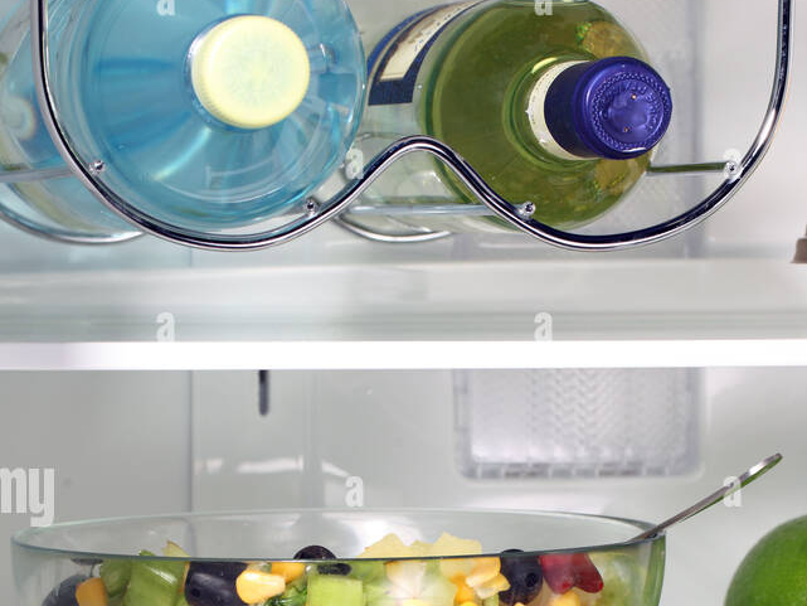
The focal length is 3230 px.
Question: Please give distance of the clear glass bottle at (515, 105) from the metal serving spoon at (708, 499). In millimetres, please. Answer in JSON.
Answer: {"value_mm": 184}

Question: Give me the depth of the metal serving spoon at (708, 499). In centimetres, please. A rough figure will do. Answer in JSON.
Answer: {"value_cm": 122}

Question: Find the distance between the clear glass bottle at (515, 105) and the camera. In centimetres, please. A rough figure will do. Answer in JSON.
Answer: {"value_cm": 111}

